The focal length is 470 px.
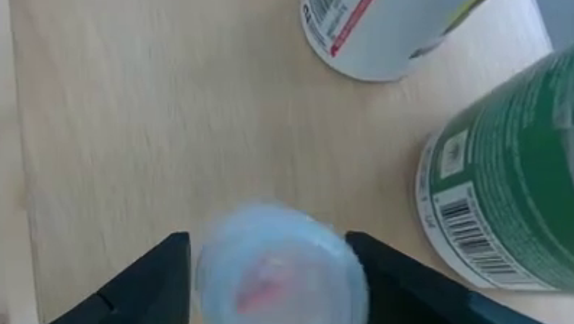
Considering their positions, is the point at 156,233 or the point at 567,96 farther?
the point at 156,233

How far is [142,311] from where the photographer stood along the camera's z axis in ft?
0.21

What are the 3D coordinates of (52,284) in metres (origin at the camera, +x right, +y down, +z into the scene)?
(-0.072, 0.037, 0.134)

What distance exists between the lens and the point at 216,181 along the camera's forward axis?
151mm

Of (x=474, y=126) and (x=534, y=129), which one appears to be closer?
(x=534, y=129)

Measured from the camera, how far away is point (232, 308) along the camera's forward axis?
0.08 m

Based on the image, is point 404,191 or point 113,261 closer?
point 113,261

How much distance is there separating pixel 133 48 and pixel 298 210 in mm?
78

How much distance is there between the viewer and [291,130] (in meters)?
0.16

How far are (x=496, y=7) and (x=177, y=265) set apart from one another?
0.16 m

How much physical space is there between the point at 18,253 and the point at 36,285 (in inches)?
6.16

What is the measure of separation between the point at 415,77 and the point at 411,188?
0.04 meters

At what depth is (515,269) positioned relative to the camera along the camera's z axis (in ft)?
0.40

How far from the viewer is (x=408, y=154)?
165mm

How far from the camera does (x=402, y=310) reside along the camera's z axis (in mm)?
84

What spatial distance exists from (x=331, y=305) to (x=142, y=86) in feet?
0.34

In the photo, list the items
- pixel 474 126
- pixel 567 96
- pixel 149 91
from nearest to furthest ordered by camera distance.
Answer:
pixel 567 96 < pixel 474 126 < pixel 149 91

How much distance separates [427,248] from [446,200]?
2.5cm

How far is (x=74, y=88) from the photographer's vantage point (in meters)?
0.15

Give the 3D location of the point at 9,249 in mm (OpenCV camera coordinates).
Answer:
(-168, 53, 263)

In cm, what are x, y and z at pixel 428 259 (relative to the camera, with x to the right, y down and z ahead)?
(4.6, 3.2, 15.7)

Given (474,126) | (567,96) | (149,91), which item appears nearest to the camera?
(567,96)

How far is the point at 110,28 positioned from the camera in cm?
15.7
